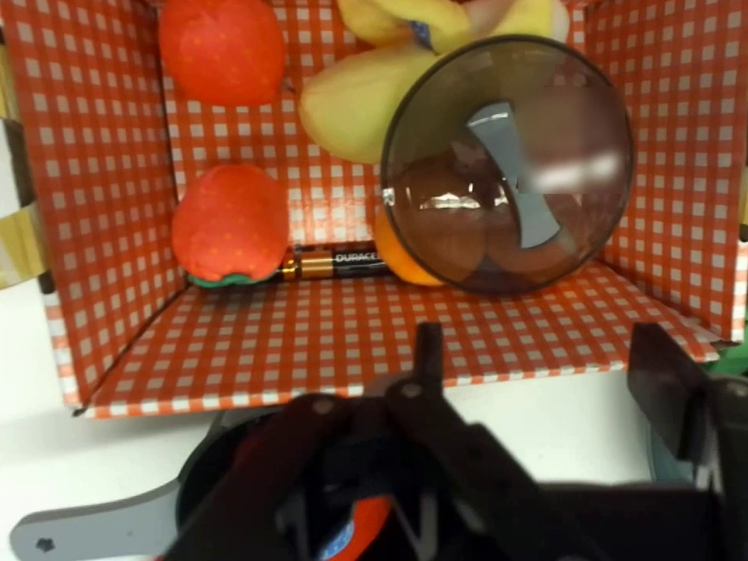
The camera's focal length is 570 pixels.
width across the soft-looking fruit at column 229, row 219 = 4.7 centimetres
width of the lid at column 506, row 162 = 10.9 centimetres
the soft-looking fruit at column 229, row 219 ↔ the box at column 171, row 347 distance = 5.7 centimetres
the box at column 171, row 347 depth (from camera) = 23.1 centimetres
